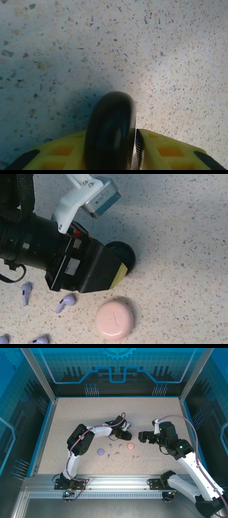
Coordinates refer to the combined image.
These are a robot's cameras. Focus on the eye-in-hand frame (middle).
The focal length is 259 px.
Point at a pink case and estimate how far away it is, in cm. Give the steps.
Location: (115, 319)
Edges: (115, 300), (115, 339)
Apparent span = 339 - 300 = 39 px
Real span ~ 4.7 cm
Distance from the camera = focal length * real span / apparent span = 259 * 4.7 / 39 = 31.2 cm
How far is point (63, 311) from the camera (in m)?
0.363
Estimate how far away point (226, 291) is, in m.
0.302
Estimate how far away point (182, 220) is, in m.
0.352
